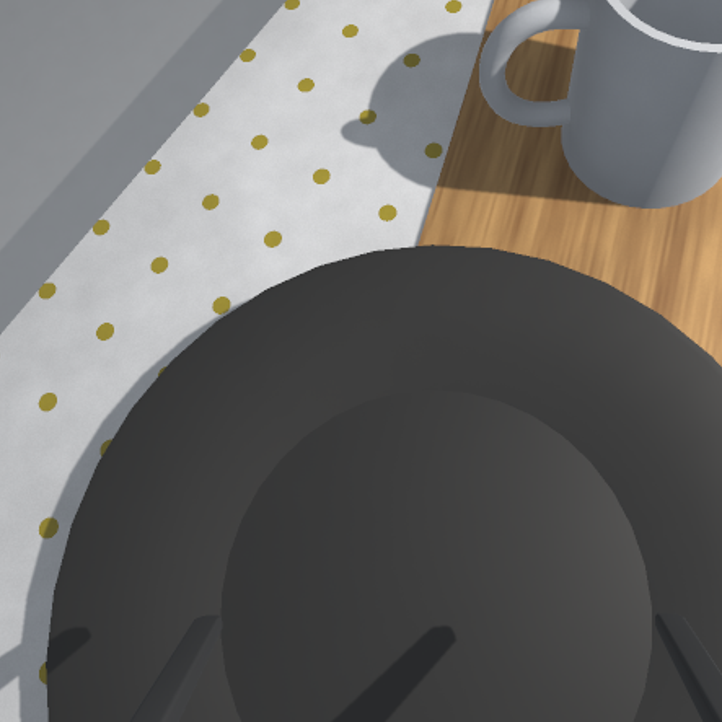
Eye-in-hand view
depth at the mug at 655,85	197 millimeters
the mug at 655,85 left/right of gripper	right
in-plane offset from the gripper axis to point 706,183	right: 111 millimeters; up: 109 millimeters
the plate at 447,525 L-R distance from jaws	right: 4 millimeters
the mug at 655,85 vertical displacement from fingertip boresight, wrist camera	up: 138 millimeters
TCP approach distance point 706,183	130 millimeters
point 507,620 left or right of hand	right
